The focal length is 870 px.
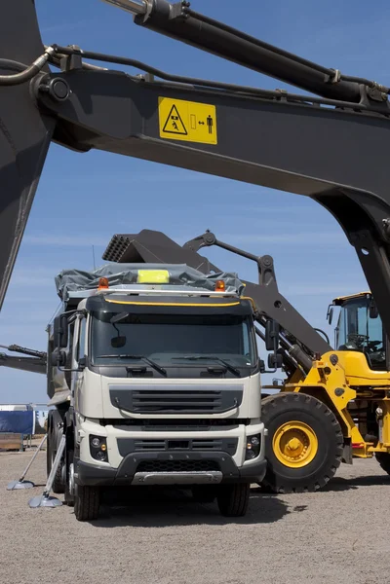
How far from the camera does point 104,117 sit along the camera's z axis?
27.0 ft

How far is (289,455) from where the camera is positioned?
533 inches

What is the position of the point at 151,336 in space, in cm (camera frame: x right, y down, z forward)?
(-52, 53, 1038)

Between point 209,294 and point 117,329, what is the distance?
4.19ft

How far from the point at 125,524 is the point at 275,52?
223 inches

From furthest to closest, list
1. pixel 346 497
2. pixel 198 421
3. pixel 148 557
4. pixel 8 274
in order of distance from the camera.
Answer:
pixel 346 497 > pixel 198 421 > pixel 148 557 > pixel 8 274

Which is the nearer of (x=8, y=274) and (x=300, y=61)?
(x=8, y=274)

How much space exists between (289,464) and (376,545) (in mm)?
4681

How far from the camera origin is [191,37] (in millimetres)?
8453

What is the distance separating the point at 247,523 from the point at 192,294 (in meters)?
2.84

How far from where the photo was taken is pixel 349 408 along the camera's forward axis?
14883mm

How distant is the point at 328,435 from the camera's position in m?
13.5

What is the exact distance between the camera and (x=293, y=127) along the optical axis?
30.9 feet

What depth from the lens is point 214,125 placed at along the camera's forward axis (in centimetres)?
893

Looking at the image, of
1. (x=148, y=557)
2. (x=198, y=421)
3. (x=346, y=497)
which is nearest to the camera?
(x=148, y=557)

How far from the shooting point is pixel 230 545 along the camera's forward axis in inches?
346

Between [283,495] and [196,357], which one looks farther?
[283,495]

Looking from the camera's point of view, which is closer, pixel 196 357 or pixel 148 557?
pixel 148 557

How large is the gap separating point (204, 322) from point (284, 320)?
5063 mm

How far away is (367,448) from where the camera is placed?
14.3 metres

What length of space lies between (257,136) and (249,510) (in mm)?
5103

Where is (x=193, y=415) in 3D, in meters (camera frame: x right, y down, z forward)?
(-0.02, 1.43, 10.12)

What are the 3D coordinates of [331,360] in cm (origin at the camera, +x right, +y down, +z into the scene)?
(224, 113, 1437)
